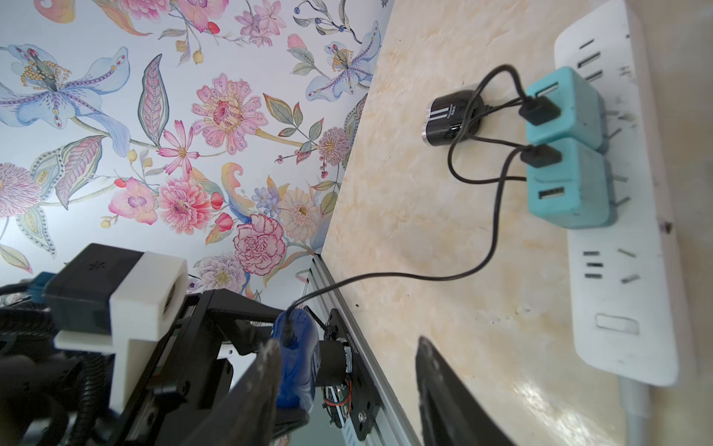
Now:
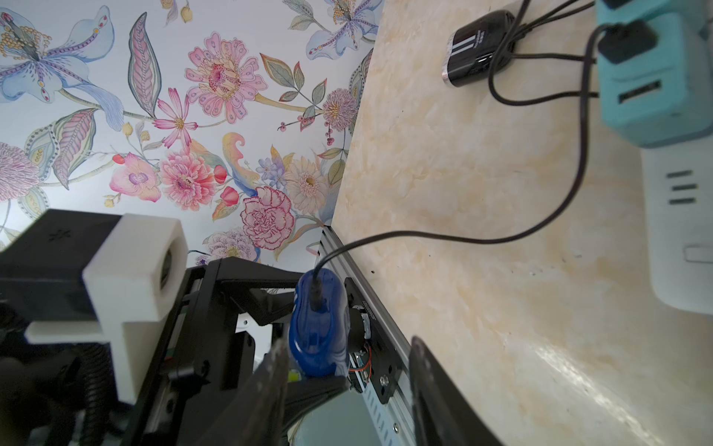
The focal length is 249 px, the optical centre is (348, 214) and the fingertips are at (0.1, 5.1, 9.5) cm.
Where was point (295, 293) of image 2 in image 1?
[273, 328]
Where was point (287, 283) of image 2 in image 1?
[268, 317]
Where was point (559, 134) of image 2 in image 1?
[514, 200]
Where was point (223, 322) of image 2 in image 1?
[207, 348]
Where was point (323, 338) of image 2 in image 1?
[288, 373]
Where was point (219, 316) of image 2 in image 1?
[204, 342]
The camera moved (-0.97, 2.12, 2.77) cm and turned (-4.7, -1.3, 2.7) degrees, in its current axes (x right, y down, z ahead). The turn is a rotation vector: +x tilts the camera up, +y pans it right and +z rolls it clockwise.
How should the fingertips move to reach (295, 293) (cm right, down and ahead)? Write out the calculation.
In image 1: (273, 328)
Lens distortion: small, but non-square pixels can throw off triangulation
Estimated depth ≈ 14.2 cm
Right of the camera ≈ -3.0 cm
Down from the camera ≈ 4.2 cm
From the fingertips = (right, down, depth) - fingertips = (-3.0, 4.2, 14.2) - (0.1, 5.1, 9.5) = (-3.1, -0.9, 4.7) cm
Would closing now pinch that exact spot? no
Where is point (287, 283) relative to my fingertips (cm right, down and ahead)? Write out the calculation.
In image 1: (268, 317)
Lens distortion: small, but non-square pixels can throw off triangulation
Estimated depth ≈ 17.4 cm
Right of the camera ≈ -4.2 cm
Down from the camera ≈ 4.5 cm
From the fingertips = (right, down, depth) - fingertips = (-4.2, 4.5, 17.4) - (0.1, 5.1, 9.5) = (-4.3, -0.6, 7.9) cm
Would closing now pinch that exact spot? no
